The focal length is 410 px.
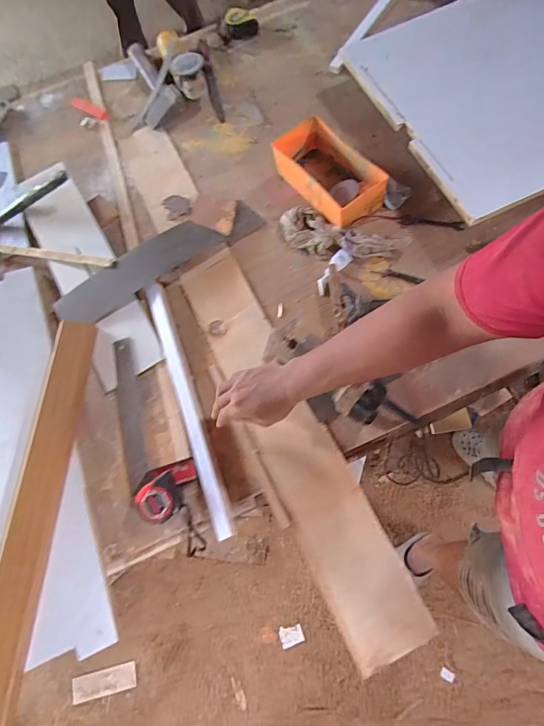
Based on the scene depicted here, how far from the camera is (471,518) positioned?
4.264 feet

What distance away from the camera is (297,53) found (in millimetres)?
1047

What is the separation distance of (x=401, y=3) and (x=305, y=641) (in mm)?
1854

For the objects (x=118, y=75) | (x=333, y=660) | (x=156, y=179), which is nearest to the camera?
(x=156, y=179)

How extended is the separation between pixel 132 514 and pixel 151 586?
0.861 metres

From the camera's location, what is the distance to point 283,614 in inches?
52.25

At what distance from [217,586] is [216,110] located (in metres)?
1.397

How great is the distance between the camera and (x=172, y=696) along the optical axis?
4.233 ft

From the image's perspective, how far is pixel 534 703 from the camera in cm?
112.1

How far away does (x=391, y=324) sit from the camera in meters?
0.479

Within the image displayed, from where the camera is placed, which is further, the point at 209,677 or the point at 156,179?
the point at 209,677

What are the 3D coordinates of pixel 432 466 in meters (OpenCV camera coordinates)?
(0.547, 0.340, 1.347)

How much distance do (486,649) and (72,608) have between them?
1156 millimetres

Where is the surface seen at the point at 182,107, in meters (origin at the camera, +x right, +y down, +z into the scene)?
(-0.216, -0.634, 0.992)

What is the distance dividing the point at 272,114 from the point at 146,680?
1655 millimetres

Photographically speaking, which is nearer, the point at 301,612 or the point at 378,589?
the point at 378,589

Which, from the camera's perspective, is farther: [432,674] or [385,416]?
[432,674]

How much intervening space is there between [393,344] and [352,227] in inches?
16.46

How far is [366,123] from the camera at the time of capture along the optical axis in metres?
0.917

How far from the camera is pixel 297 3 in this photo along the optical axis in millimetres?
1082

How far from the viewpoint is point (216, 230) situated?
2.822 feet

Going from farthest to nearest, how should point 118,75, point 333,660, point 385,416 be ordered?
point 333,660
point 118,75
point 385,416

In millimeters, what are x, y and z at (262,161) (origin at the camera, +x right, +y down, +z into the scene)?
(-18, -477, 936)
